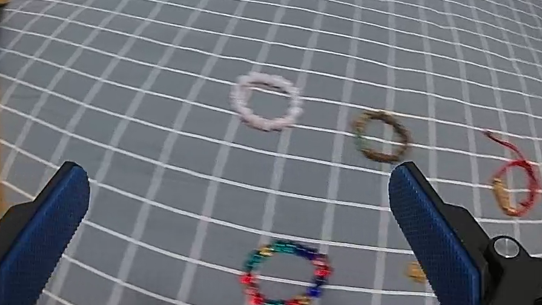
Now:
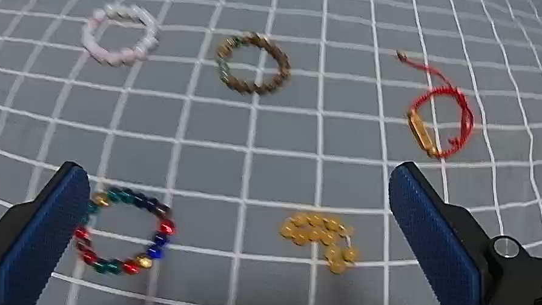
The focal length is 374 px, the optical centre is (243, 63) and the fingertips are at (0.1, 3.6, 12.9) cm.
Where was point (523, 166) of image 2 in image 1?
out of view
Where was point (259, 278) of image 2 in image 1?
out of view
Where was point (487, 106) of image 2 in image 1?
out of view
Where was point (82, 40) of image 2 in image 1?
[233, 105]
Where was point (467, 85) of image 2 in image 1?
[534, 157]
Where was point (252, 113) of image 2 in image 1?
[385, 179]
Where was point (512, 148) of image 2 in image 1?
out of view
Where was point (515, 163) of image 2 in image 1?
out of view
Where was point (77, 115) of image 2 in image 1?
[237, 175]
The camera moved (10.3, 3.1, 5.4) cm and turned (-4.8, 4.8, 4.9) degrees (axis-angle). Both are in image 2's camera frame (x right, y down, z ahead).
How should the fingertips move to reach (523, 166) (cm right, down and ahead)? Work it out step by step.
Same point in image 1: out of view, so can't triangulate
Depth by eye ≈ 24.2 cm
Right of the camera ≈ 23.7 cm
Down from the camera ≈ 8.7 cm
From the fingertips = (right, down, depth) − fingertips = (23.7, 8.7, 24.2) − (0.1, 3.6, 12.9) = (23.6, 5.1, 11.3) cm
Between the fingers? no
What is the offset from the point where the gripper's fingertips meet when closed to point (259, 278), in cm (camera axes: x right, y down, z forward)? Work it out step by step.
Same point in image 1: out of view, so can't triangulate
Depth by eye ≈ 20.2 cm
Right of the camera ≈ 1.0 cm
Down from the camera ≈ 13.1 cm
From the fingertips = (right, down, depth) − fingertips = (1.0, 13.1, 20.2) − (0.1, 3.6, 12.9) = (0.9, 9.5, 7.3) cm
Between the fingers? no
